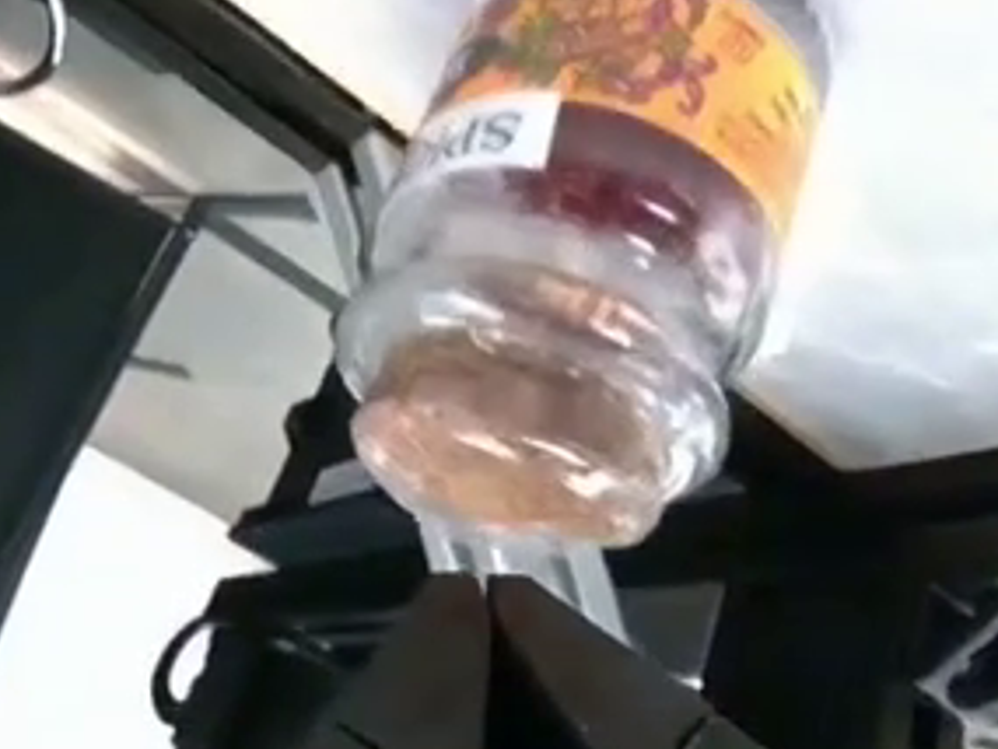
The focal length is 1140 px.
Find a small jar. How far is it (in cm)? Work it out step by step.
Pixel: (548, 330)
Edge pixels: (402, 172), (771, 283)
Size in pixels = sqrt((771 - 402)^2 + (283 - 172)^2) = 385 px
Actual size: about 3.7 cm
Distance from the camera = focal length * actual size / size in pixels = 1140 * 3.7 / 385 = 11.0 cm
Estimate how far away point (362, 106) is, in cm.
16.6
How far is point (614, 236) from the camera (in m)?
0.100
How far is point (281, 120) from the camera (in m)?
0.169
